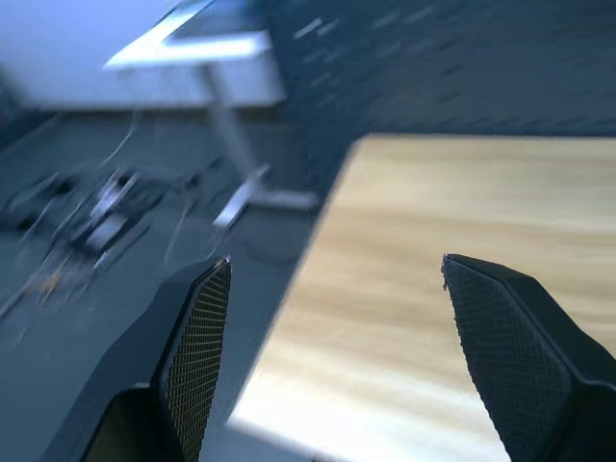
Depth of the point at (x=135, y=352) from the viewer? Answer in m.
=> 0.063 metres
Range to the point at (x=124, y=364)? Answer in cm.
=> 6.1 centimetres
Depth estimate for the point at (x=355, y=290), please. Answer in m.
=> 0.279 metres
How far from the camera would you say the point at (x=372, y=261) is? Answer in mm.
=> 293 millimetres
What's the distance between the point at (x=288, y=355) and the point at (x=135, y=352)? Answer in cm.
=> 20.5 centimetres
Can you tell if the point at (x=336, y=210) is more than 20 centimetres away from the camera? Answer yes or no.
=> yes
